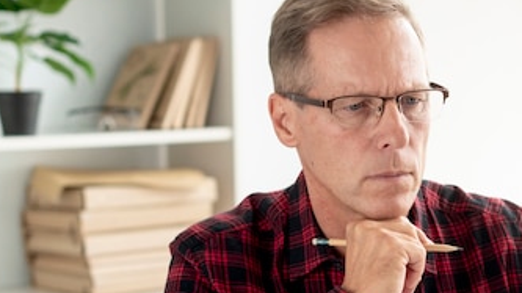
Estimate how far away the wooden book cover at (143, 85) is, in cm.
298.0
